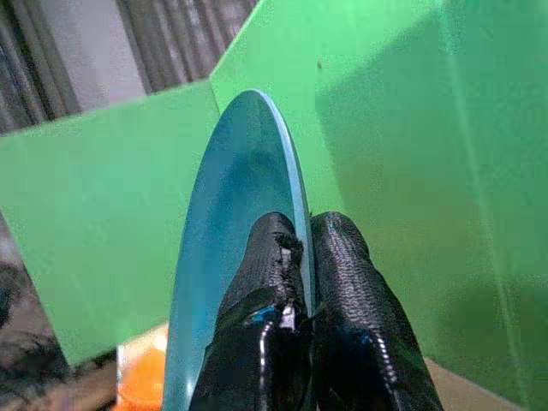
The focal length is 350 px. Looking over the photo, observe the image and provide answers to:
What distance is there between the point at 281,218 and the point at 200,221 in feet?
0.589

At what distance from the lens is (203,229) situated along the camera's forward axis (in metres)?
0.256

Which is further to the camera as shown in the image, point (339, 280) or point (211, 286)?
point (211, 286)

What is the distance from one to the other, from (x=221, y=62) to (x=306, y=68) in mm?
306

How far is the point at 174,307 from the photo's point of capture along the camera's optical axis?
0.270 metres

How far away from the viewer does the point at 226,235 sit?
0.240 metres

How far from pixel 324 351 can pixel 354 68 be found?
1.075 feet

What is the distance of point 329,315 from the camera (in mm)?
63

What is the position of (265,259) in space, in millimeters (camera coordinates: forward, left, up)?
(71, 2, -12)

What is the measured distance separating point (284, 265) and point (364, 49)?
30.7 centimetres

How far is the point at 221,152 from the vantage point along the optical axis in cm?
21.5

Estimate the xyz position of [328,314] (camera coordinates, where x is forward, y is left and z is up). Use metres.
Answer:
(0.063, -0.010, -0.020)

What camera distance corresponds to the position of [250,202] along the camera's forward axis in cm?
20.2

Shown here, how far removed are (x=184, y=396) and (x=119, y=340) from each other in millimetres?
566

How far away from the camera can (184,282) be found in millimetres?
270

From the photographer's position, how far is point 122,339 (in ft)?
2.370

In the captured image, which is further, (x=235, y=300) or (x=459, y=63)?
(x=459, y=63)

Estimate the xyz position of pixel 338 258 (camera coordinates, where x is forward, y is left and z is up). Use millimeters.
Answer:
(72, -14, -12)

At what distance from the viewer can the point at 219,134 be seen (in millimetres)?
208
